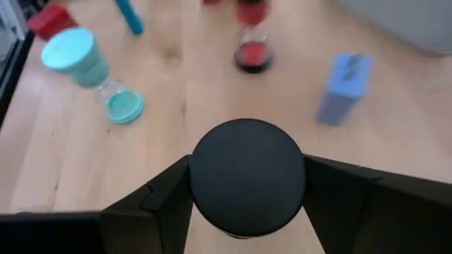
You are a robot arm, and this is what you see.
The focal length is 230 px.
the black round cap seen at <248, 172> width, estimated (millimeters): 43
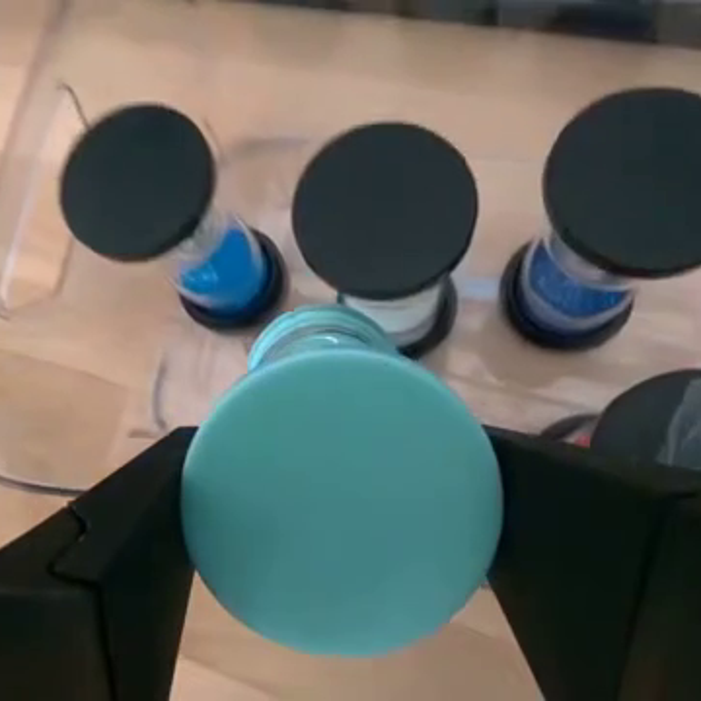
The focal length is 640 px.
the teal cap seen at <345, 499> width, estimated (millimeters): 43
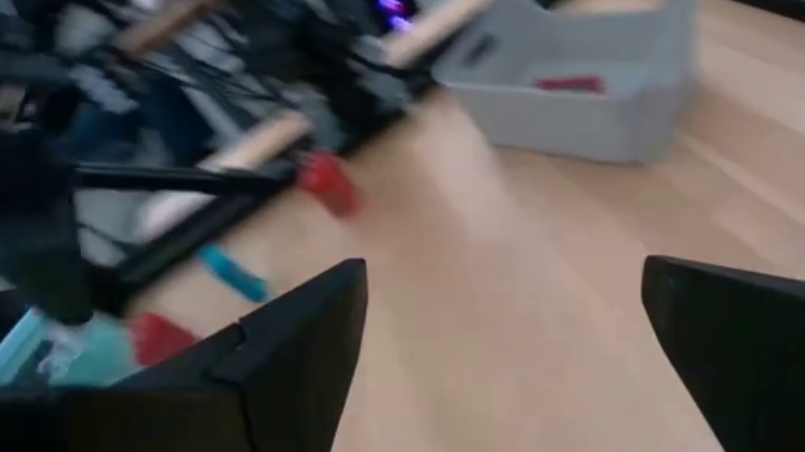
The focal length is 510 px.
the small red-sand hourglass seen at <322, 179> width, estimated (millimeters): 39
